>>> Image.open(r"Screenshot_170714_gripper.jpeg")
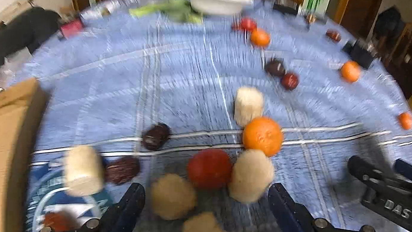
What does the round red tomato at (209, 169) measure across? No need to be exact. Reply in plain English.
A grasp on the round red tomato at (209, 169) requires a jaw opening of about 31 millimetres.
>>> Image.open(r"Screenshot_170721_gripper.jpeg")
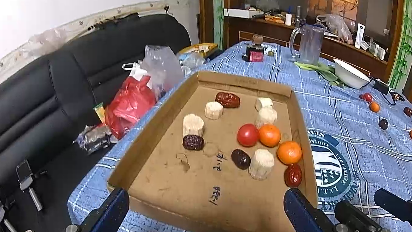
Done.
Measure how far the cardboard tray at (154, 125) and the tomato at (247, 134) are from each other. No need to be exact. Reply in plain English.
Measured in 3D, the distance from the cardboard tray at (154, 125) to the tomato at (247, 134) is 124 millimetres.
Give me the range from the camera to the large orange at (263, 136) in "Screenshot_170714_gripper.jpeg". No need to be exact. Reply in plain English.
The range from the camera to the large orange at (263, 136) in "Screenshot_170714_gripper.jpeg" is 134 millimetres.
